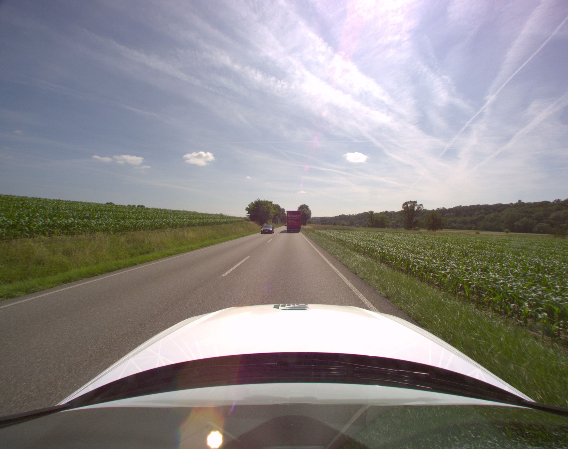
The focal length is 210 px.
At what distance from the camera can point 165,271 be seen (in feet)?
23.1

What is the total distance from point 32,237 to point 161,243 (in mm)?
5513

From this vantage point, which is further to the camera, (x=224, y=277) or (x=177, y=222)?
(x=177, y=222)

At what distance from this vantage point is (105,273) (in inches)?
270

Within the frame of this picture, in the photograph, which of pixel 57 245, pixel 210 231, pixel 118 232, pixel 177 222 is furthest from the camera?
pixel 210 231

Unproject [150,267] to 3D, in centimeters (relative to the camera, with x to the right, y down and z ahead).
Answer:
(-497, 159, 769)

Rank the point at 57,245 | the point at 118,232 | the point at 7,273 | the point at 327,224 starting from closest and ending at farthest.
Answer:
the point at 7,273 → the point at 57,245 → the point at 118,232 → the point at 327,224

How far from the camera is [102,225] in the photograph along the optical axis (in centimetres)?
1366

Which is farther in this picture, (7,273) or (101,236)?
(101,236)

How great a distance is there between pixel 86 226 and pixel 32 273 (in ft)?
24.7

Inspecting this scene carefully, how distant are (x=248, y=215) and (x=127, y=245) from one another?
57.2 metres

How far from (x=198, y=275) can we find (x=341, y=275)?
4326 millimetres

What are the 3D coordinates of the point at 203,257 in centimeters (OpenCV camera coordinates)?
(-388, 157, 979)

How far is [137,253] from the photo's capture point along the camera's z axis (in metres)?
10.9

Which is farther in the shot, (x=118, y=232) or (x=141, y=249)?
(x=118, y=232)

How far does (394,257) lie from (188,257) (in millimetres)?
9915

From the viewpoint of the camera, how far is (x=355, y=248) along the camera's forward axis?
16025mm

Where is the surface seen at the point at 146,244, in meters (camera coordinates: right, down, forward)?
(-8.47, 1.24, 12.69)

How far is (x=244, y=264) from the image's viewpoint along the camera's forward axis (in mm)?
8104

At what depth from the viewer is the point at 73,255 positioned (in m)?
9.13

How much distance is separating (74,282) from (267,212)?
194ft

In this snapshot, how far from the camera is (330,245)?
44.2 feet

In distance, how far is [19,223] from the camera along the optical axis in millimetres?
9296
